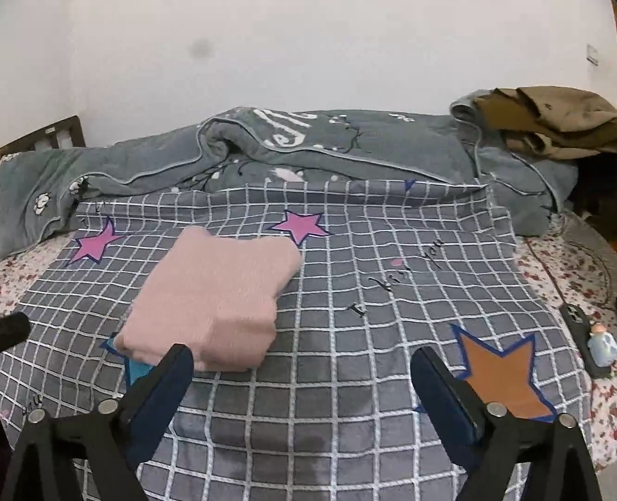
| the spot at pixel (213, 376) distance from viewpoint | 285 millimeters |
| the spot at pixel (354, 419) depth from viewpoint | 245 millimeters |
| distance camera to the spot at pixel (144, 246) | 521 millimeters |
| the spot at pixel (125, 360) range from camera | 292 millimeters |
